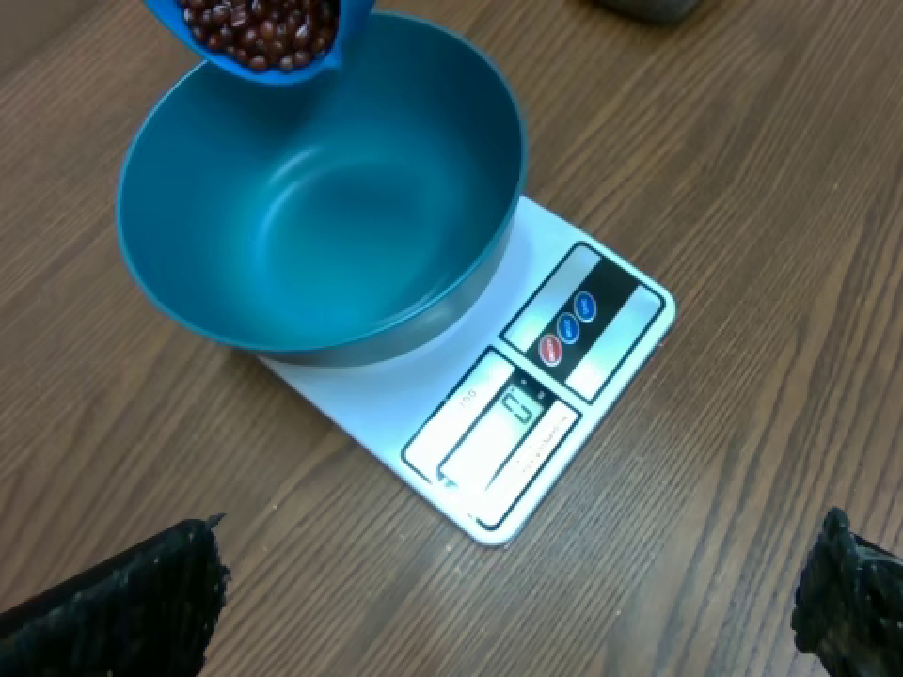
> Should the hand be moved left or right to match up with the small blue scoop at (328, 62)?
Left.
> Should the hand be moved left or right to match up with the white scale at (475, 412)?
Left.
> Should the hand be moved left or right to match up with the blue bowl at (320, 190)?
Left.
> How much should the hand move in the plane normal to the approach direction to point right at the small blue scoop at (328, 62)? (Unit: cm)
Left 7.7 cm; up 6.5 cm.
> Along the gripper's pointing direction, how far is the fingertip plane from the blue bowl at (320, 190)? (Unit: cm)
Approximately 24.4 cm.
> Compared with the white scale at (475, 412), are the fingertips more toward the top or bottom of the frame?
Bottom.
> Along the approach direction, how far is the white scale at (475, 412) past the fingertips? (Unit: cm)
Approximately 17.0 cm.
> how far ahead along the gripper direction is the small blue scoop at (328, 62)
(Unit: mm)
Approximately 197 mm.
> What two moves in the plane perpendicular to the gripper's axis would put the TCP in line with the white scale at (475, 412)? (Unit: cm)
Left 2.1 cm; down 8.3 cm.
